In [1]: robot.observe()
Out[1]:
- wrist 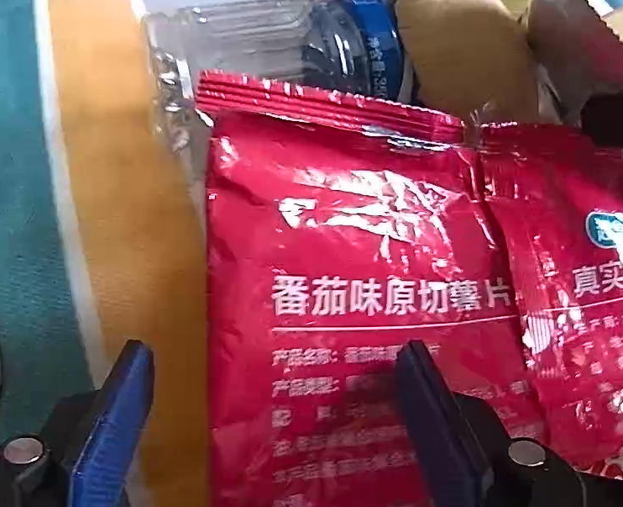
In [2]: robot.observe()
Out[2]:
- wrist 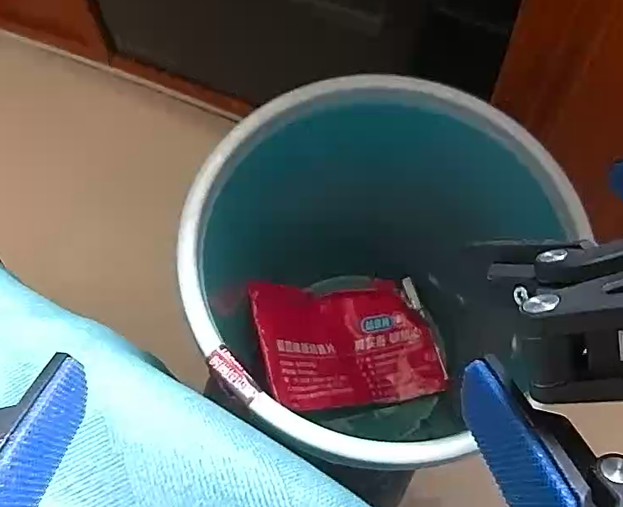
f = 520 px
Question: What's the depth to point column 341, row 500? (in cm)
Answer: 16.9

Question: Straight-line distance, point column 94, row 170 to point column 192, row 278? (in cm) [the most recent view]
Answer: 64.8

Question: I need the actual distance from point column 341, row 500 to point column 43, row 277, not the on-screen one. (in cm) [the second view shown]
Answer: 70.3

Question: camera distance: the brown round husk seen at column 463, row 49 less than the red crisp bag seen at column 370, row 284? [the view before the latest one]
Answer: No.

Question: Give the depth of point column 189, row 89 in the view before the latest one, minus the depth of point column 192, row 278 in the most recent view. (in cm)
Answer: -10.9

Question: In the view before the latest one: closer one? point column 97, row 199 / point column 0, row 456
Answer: point column 0, row 456

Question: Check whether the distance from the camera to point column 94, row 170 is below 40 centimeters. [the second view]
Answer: No.

